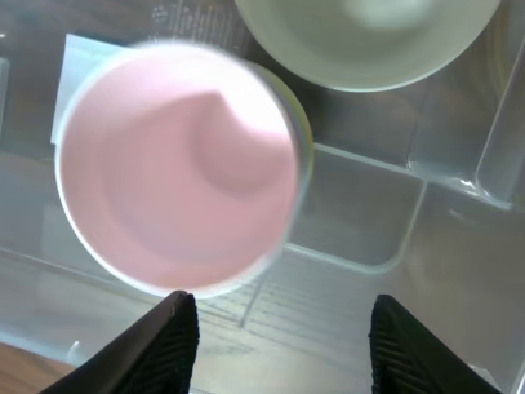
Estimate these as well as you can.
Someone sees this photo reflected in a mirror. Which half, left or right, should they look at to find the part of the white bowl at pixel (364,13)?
Left
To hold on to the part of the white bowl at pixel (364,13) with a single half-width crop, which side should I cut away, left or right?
Left
